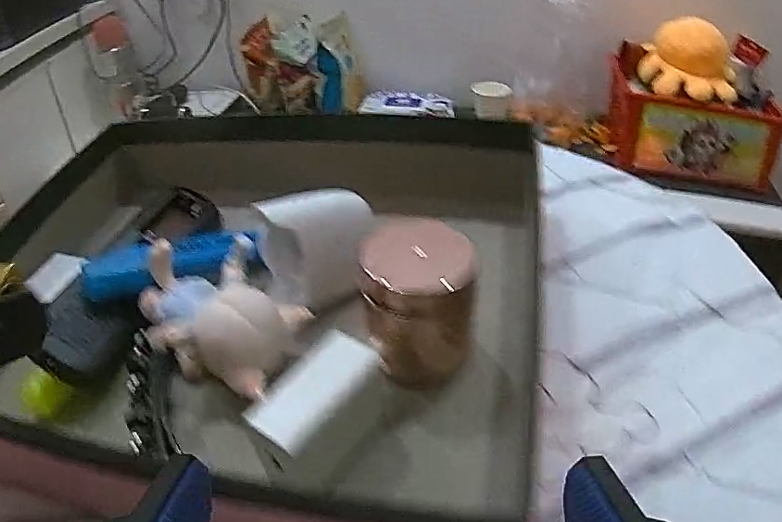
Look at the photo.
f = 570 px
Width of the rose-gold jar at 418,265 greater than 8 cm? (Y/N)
N
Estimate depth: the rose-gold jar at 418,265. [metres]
I'd estimate 0.217 m.
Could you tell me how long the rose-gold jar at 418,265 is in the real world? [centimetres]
Somewhere around 6.9 cm.
